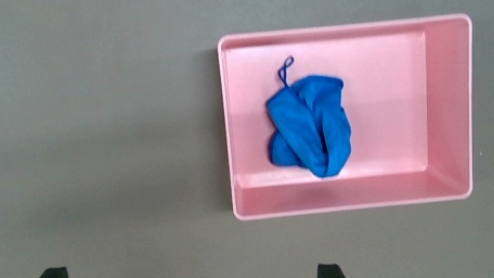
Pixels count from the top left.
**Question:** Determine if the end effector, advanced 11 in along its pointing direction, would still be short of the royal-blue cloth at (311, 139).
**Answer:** yes

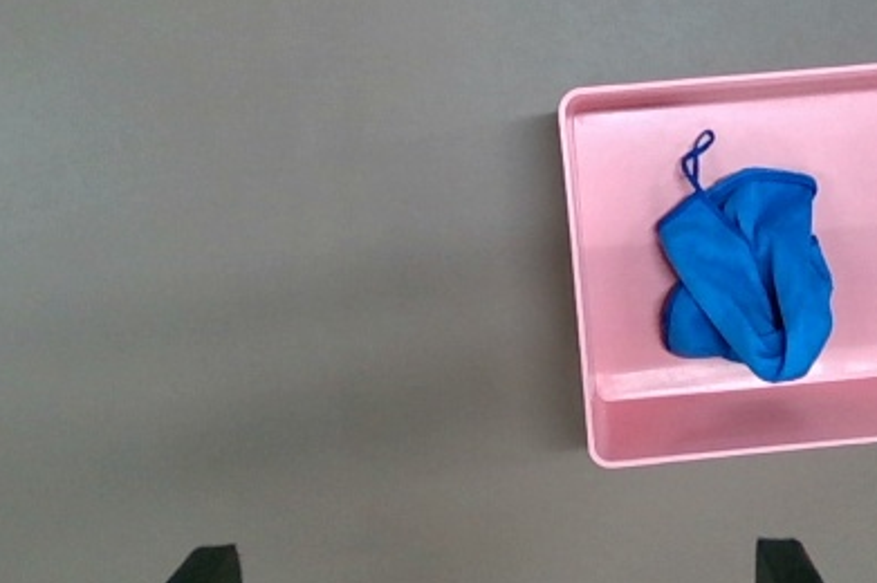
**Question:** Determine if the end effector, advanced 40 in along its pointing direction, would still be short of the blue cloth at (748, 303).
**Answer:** no

